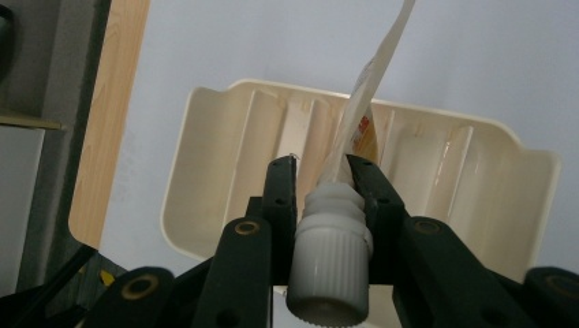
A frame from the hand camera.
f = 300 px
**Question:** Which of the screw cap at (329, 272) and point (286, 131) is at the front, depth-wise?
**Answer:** the screw cap at (329, 272)

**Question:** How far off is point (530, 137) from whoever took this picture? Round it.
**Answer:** 23 cm

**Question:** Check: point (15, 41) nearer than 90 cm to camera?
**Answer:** no

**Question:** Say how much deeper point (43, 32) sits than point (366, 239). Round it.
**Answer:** 114 cm

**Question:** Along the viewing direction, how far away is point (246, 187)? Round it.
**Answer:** 26 cm

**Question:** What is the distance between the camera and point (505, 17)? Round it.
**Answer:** 23 cm

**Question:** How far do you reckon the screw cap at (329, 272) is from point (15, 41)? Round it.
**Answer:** 177 cm

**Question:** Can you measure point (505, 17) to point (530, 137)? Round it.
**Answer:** 10 cm

